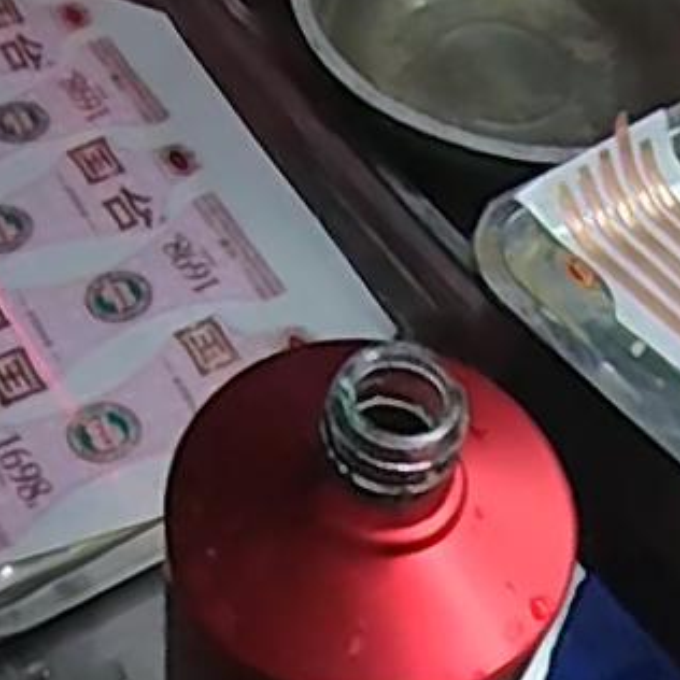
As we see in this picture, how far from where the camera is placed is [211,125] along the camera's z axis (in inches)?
21.44

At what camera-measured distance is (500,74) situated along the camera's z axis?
1.993 feet

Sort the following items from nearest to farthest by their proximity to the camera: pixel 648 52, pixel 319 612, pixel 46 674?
1. pixel 319 612
2. pixel 46 674
3. pixel 648 52

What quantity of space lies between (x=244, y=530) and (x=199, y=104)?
0.343 m

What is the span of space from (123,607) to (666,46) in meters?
0.359

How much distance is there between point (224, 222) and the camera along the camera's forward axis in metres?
0.524

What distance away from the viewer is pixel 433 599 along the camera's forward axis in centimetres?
23.4

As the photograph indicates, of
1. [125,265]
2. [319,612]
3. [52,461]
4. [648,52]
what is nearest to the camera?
[319,612]

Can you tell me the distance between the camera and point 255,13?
0.590 metres

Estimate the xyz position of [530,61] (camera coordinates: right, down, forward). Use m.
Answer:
(0.092, -0.136, 0.606)

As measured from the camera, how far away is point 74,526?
0.426 meters

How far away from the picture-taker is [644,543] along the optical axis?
452 millimetres

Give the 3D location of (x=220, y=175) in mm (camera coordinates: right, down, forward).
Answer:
(-52, -71, 534)

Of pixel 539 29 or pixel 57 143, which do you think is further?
pixel 539 29

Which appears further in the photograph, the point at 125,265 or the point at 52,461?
the point at 125,265

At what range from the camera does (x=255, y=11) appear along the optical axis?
0.591m

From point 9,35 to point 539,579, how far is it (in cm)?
43.9

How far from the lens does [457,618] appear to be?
0.234 meters

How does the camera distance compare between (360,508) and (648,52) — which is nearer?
(360,508)

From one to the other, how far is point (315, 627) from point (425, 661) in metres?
0.021

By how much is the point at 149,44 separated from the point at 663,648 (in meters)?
0.346

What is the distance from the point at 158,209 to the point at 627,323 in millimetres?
200

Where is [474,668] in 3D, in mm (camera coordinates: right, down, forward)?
(25, 61, 233)
